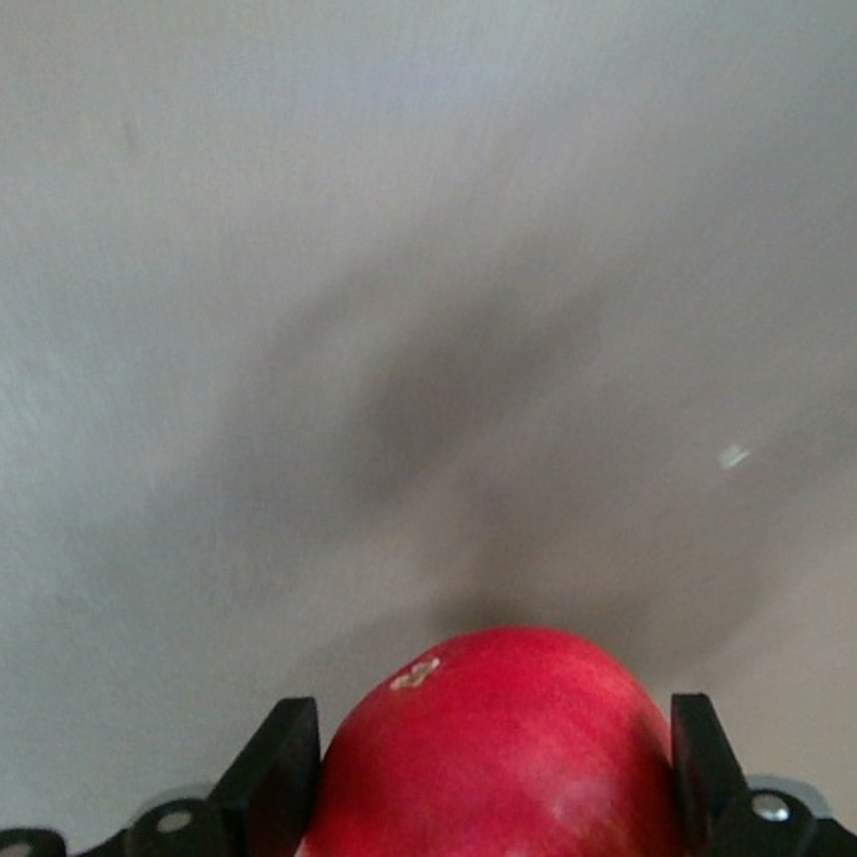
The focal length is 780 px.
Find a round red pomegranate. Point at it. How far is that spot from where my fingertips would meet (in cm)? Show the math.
Where the fingertips would meet: pixel (494, 721), depth ≈ 16.4 cm
Round red pomegranate: pixel (493, 785), depth ≈ 12.7 cm
Ahead = object depth - fingertip depth = 12.7 - 16.4 = -3.7 cm
Right of the fingertips ≈ 0.2 cm
Down from the fingertips ≈ -0.3 cm
Distance = √(ahead² + right² + down²) = √((-3.7)² + 0.2² + (-0.3)²) = 3.7 cm
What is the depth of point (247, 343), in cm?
17.6
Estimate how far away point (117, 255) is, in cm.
16.5
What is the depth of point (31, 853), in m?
0.10
